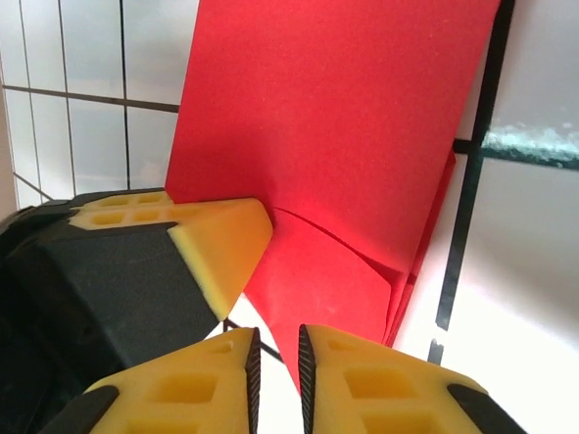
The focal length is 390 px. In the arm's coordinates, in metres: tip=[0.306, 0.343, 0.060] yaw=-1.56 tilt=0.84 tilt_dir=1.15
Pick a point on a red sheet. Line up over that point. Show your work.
Red sheet: at (332, 71)
Going straight down, the gripper lands at: (376, 295)
Offset right in the picture ~ -0.013 m
Offset up in the picture ~ 0.070 m
Picture right, in the arm's axes = (cos(yaw), sin(yaw)) = (cos(-1.56), sin(-1.56)) = (0.011, -1.000)
Picture up, in the arm's axes = (-sin(yaw), cos(yaw)) = (1.000, 0.011)
Move = offset right * picture right + offset up * picture up = -0.013 * (0.011, -1.000) + 0.070 * (1.000, 0.011) = (0.070, 0.014) m
New position = tip + move = (0.306, 0.343) + (0.070, 0.014) = (0.376, 0.357) m
Distance to move = sqrt(0.070**2 + 0.014**2) = 0.071 m
Lined up already (within 0.02 m)? 0.071 >= 0.02, so no
